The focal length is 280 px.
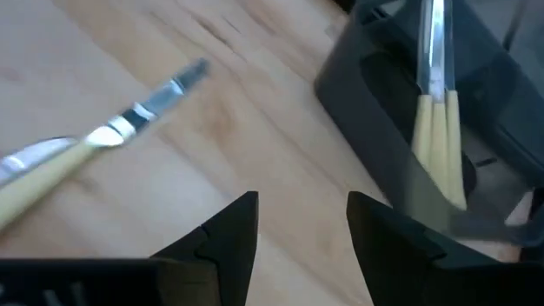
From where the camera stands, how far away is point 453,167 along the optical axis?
0.725 ft

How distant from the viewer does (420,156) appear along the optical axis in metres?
0.216

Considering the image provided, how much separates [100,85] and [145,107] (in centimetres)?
3.4

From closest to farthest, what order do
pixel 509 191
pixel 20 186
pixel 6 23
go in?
pixel 20 186
pixel 6 23
pixel 509 191

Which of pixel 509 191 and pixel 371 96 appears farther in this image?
pixel 509 191

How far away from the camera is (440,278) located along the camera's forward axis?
5.4 centimetres

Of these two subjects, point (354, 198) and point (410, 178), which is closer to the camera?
point (354, 198)

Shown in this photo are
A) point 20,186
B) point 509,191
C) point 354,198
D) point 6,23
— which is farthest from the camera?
point 509,191

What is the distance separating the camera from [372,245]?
83mm

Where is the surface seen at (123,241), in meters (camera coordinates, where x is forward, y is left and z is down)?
(0.173, 0.090, 0.054)

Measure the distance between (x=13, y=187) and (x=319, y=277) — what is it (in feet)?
0.655

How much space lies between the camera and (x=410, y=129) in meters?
0.280

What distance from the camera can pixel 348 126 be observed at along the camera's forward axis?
241 millimetres

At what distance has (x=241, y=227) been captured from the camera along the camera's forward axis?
77 mm

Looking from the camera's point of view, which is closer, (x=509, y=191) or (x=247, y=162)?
(x=247, y=162)

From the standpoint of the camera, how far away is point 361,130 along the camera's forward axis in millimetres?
230

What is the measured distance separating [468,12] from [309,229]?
0.236 metres

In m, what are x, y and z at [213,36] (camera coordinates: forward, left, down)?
(0.250, 0.051, -0.103)

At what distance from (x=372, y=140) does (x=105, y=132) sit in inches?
7.69

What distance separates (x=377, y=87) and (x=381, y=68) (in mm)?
27

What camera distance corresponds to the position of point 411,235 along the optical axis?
69 mm

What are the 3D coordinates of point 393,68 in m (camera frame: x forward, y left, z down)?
(0.305, -0.133, -0.093)

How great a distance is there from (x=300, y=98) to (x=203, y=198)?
0.123 m
